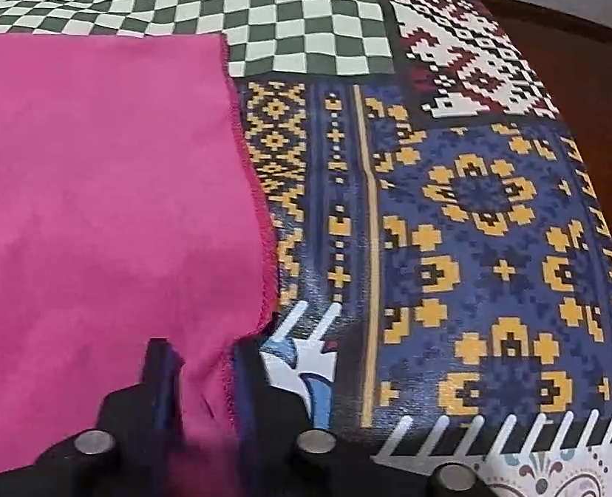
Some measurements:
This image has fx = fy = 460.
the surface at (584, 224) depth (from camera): 14.5 centimetres
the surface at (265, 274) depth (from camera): 13.2 centimetres
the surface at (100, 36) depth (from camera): 19.8 centimetres
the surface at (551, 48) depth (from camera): 130.5 centimetres
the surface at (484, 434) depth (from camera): 11.0 centimetres
